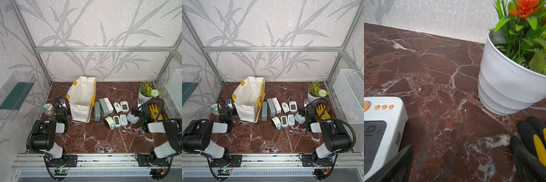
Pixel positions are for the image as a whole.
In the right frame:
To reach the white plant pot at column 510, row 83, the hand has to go right.
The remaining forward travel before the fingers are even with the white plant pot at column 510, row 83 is 2.4 in.
